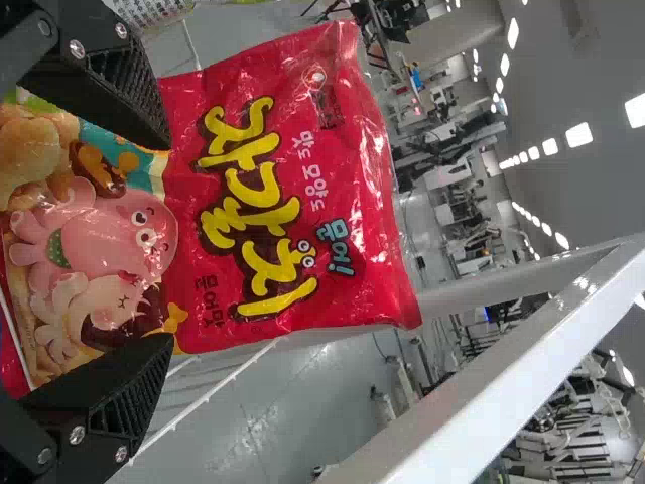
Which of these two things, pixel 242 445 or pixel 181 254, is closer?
pixel 181 254

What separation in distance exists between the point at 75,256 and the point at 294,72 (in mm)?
150

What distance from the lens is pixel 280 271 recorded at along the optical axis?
8.08 inches

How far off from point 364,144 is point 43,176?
0.538ft

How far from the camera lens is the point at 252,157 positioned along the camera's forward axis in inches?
8.06

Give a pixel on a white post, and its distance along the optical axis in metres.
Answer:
(504, 372), 0.105 metres

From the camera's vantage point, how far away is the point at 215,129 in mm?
216

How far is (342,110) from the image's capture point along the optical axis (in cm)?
21.1

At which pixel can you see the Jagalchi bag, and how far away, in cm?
[273, 202], 20.2 cm

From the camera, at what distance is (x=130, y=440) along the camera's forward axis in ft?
0.369

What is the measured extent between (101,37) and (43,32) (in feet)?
0.094

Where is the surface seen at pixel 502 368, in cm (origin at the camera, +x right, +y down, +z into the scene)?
(4.7, 3.5, 10.7)

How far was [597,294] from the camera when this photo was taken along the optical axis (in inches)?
5.53

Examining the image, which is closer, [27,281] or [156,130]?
[156,130]

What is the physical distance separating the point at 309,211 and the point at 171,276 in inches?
3.11

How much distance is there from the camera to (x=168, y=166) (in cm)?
21.0

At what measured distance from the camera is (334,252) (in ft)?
0.674

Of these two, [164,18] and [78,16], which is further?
[164,18]

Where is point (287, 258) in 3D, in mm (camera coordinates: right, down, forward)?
(-20, 10, 206)
